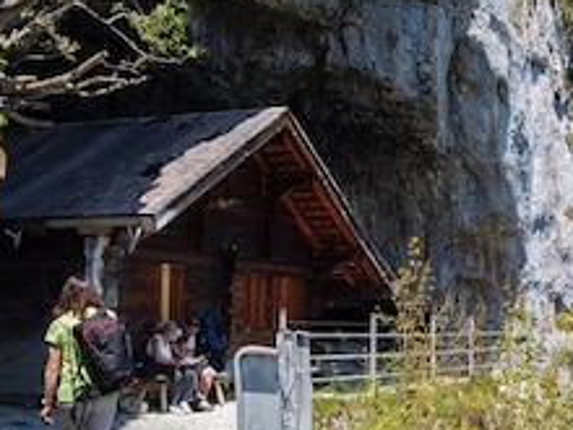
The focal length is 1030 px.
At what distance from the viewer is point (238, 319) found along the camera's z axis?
18615 mm

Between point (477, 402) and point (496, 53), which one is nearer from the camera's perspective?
point (477, 402)

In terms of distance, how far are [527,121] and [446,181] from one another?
240cm

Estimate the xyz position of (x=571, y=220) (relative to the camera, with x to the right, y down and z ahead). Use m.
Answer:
(6.92, 0.13, 24.30)

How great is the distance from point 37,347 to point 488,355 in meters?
8.27

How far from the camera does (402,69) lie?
19730mm

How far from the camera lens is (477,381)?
9.79 metres

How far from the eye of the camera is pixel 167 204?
13.7 metres

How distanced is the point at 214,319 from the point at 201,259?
1.15m

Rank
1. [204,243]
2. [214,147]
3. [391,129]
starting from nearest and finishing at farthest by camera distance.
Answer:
[214,147] < [204,243] < [391,129]

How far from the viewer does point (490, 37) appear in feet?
68.8

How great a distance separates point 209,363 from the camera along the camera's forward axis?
1715cm

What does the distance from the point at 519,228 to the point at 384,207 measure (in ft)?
9.94

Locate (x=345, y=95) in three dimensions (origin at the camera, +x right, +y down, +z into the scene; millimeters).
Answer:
(1213, -2432, 20836)

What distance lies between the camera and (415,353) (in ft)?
33.1

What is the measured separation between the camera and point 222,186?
59.9 feet

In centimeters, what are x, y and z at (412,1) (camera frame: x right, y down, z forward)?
(247, -415, 1977)

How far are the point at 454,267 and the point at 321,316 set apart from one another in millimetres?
3584

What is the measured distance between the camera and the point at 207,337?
1726 cm

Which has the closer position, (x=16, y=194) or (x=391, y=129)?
(x=16, y=194)

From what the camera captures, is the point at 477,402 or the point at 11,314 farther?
the point at 11,314

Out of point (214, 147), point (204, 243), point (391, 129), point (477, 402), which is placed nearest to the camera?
point (477, 402)

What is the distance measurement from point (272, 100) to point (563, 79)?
8.31 metres
